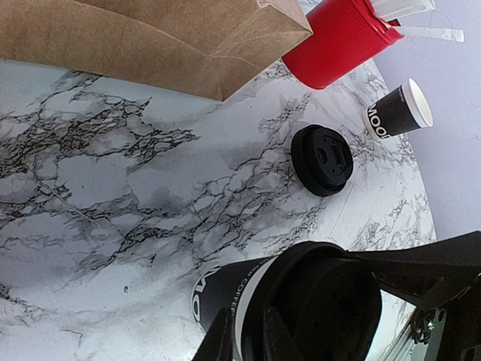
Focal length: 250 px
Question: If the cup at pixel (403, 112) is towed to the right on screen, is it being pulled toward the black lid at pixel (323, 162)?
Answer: no

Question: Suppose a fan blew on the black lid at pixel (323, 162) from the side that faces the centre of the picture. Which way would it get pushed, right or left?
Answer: right

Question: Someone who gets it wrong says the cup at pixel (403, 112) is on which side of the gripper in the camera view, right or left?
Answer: left

